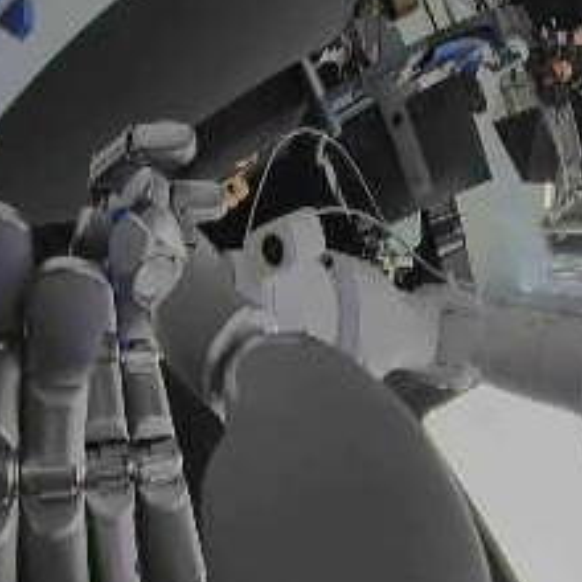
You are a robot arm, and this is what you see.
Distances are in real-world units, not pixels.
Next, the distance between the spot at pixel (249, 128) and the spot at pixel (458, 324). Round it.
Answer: The distance from the spot at pixel (249, 128) to the spot at pixel (458, 324) is 117 centimeters.
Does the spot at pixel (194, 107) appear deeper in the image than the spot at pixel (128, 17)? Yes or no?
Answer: yes
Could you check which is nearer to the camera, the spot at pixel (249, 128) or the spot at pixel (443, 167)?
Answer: Of the spot at pixel (249, 128) and the spot at pixel (443, 167), nearest the camera position is the spot at pixel (443, 167).
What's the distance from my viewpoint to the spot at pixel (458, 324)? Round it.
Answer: The spot at pixel (458, 324) sits 44 centimeters from the camera.
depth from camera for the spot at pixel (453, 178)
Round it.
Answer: The spot at pixel (453, 178) is at a depth of 114 centimeters.
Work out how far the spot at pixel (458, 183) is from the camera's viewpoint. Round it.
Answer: Relative to the camera, the spot at pixel (458, 183) sits at a depth of 113 centimeters.
